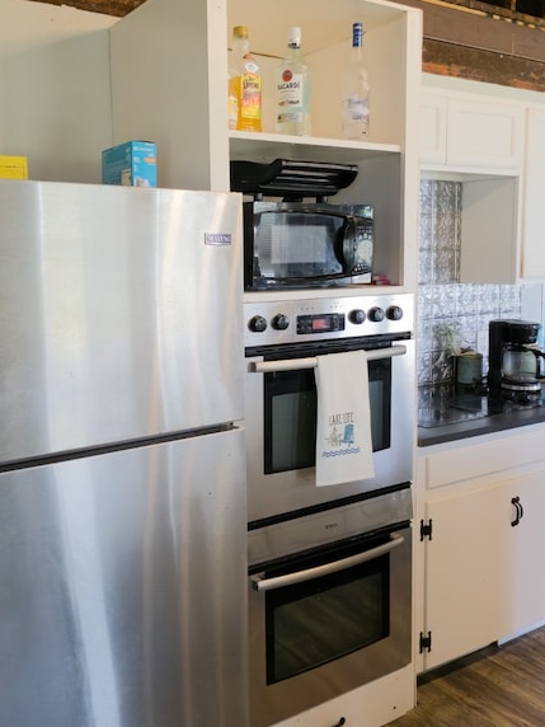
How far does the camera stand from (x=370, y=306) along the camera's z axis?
206 cm

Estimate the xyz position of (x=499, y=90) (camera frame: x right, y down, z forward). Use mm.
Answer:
(991, -1191, 3039)

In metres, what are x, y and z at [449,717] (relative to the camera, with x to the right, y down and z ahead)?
(0.57, 1.14, 2.35)

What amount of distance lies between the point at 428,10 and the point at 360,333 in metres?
1.55

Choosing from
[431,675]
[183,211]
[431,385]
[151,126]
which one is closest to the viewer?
[183,211]

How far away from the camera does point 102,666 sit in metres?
1.49

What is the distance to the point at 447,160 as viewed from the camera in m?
2.59

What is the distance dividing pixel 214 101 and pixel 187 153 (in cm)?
16

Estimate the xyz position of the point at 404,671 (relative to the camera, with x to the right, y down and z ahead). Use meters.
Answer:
(0.42, 0.99, 2.32)

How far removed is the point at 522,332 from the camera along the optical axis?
292 cm

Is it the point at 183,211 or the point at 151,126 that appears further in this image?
the point at 151,126

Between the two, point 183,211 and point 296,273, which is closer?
point 183,211

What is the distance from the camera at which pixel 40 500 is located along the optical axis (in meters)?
1.36

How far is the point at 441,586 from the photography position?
2410mm

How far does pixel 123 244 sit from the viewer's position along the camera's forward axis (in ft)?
4.67

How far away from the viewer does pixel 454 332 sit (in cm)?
320

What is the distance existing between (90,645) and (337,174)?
1437mm

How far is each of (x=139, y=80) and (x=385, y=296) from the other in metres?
0.95

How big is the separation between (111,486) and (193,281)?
0.47 m

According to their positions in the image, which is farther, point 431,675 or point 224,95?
point 431,675

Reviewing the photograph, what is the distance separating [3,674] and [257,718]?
2.84ft

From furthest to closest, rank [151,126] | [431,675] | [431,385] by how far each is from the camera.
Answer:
[431,385] → [431,675] → [151,126]

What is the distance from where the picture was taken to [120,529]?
1480 millimetres
